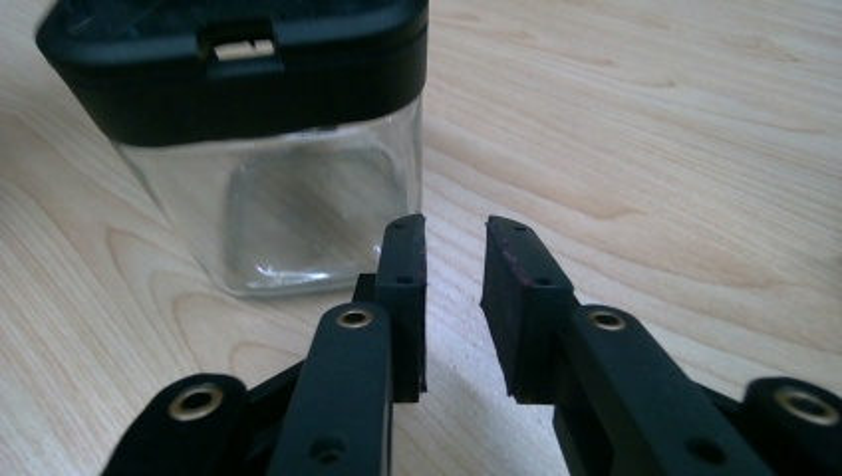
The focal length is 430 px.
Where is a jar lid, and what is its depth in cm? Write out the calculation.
Position in the image: (185, 72)
Endpoints: (58, 73), (423, 73)
Span in the image = 423 - 58 = 365 px
True span ≈ 6.6 cm
Distance from the camera = focal length · true span / span in the image = 430 · 6.6 / 365 = 7.8 cm
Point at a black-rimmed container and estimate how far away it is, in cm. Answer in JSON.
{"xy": [249, 98], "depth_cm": 8.0}
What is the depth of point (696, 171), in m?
0.177
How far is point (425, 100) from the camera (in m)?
0.209
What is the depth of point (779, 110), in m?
0.202
